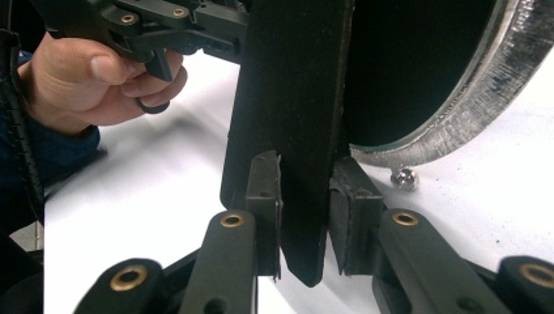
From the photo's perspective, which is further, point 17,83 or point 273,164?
point 17,83

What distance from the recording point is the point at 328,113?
0.259 feet

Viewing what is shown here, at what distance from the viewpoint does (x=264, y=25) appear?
11.6 centimetres

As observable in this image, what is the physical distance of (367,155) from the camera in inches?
4.92

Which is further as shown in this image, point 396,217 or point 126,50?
point 126,50

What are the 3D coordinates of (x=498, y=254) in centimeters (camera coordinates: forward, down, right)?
(11.1, 3.9, 8.8)

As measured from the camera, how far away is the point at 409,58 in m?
0.106

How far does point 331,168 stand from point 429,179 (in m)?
0.085

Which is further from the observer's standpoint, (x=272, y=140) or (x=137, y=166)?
(x=137, y=166)

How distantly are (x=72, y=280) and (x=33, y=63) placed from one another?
0.144 meters

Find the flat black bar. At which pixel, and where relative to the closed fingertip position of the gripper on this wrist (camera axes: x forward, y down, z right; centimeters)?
(294,131), offset (-2.2, -1.5, -0.3)

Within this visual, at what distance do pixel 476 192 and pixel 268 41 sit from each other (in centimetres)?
11.5

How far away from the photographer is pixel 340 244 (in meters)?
0.076

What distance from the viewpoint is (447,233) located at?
0.402ft

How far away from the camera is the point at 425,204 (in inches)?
5.27

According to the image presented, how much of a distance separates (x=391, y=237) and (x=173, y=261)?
13.8 cm

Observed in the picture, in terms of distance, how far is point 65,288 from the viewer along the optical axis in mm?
175

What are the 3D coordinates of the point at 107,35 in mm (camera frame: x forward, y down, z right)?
(139, -59, -83)
